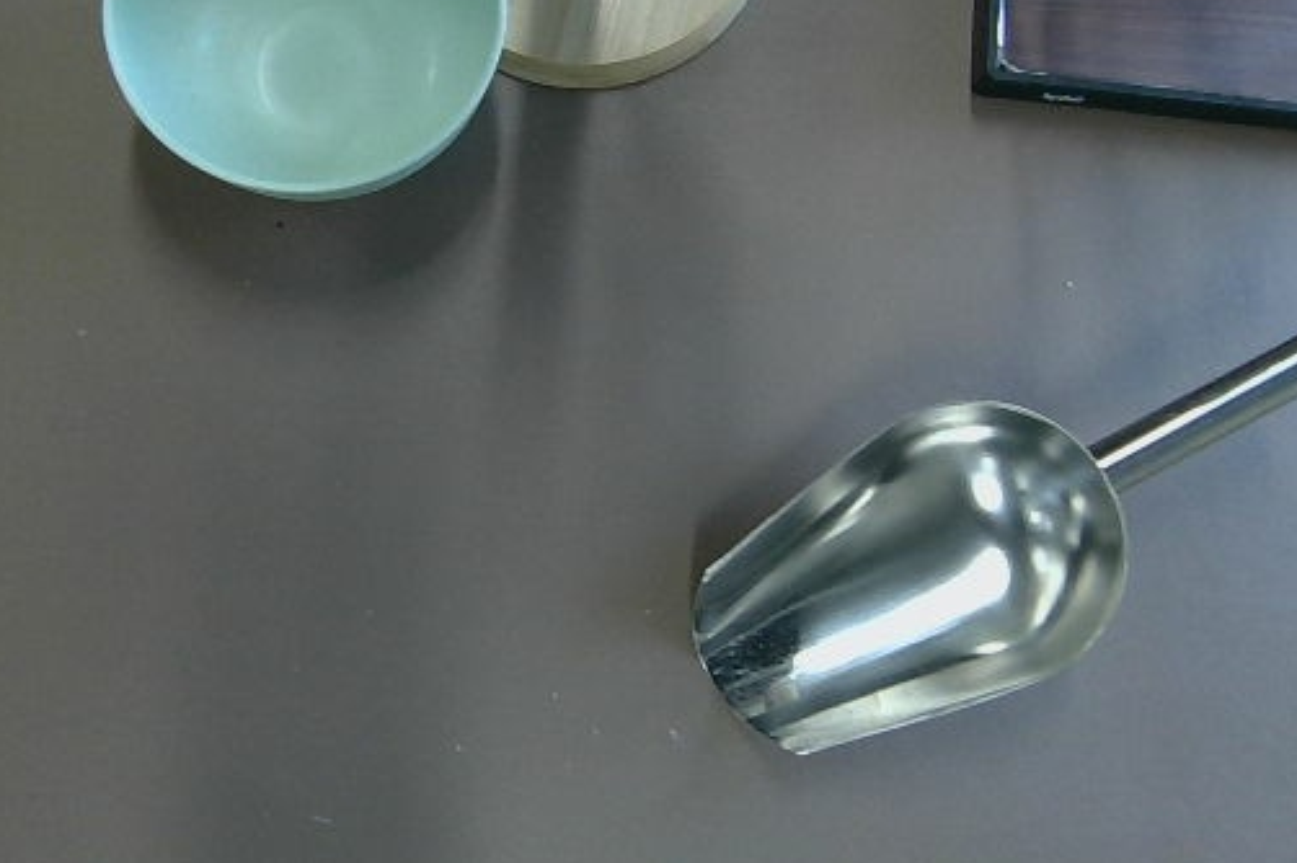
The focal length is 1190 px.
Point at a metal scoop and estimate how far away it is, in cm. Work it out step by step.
Pixel: (915, 585)
Edge pixels: (986, 401), (1077, 651)
Size in the image = √((1077 − 986)² + (651 − 401)²) = 266 px
True size ≈ 8.9 cm
Depth = focal length × true size / size in the image = 1190 × 8.9 / 266 = 39.8 cm
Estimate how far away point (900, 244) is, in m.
0.46
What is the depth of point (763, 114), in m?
0.47
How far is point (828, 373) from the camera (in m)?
0.45
